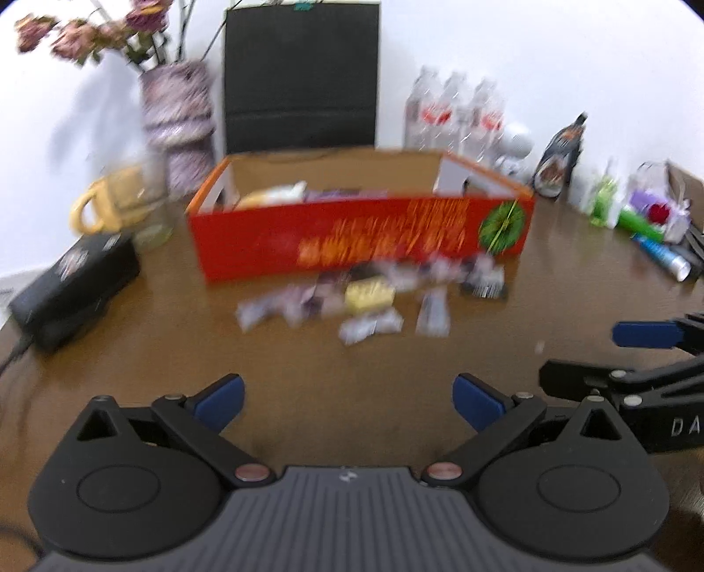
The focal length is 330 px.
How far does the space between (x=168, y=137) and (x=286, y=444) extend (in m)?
0.51

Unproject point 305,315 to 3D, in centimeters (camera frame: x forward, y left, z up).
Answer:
(23.7, 3.2, -1.4)

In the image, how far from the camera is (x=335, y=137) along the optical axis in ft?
1.63

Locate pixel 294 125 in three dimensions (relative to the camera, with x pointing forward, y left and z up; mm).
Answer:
(477, 91, 276)

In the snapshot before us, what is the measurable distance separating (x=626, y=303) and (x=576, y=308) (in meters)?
0.09

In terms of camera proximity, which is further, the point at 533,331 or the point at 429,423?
the point at 533,331

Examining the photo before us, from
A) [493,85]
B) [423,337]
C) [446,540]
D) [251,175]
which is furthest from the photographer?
[493,85]

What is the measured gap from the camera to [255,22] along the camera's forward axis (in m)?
0.36

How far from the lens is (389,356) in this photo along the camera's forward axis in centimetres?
20.9

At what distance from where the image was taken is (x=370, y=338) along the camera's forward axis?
0.22 m

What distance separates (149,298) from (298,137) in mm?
364

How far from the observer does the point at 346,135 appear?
1.633 feet

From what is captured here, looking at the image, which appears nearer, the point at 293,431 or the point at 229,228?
the point at 293,431

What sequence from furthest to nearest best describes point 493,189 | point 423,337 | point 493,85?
point 493,85 → point 493,189 → point 423,337

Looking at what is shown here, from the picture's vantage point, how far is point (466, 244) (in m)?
0.30

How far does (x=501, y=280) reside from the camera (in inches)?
10.98

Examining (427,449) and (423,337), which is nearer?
(427,449)

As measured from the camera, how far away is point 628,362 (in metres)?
0.19

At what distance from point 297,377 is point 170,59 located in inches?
21.15

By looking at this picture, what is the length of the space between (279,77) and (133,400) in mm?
485

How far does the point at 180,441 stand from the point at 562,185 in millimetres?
688

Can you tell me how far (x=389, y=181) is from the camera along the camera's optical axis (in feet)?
1.57

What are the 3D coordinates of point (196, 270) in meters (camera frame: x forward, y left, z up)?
(0.294, 0.149, 0.025)
